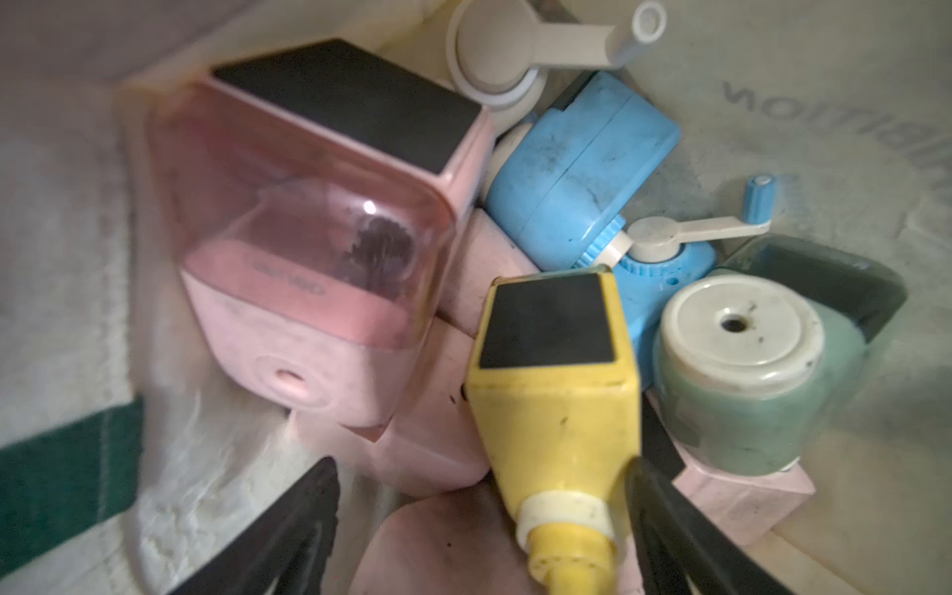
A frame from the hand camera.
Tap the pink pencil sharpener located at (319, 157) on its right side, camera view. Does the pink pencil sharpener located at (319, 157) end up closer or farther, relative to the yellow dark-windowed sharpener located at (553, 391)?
farther
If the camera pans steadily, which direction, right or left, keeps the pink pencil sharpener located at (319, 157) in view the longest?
left
